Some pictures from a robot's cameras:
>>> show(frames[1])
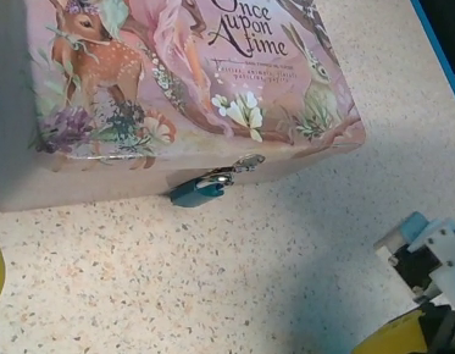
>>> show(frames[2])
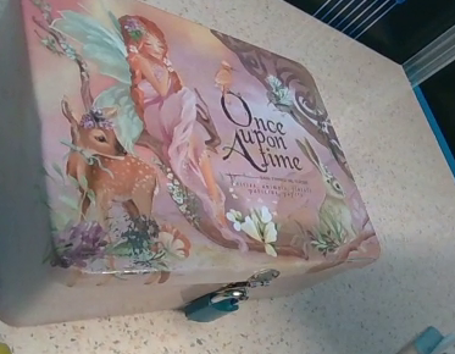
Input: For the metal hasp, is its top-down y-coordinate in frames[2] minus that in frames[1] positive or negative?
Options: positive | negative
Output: positive
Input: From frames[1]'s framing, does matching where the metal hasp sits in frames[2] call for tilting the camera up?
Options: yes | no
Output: yes
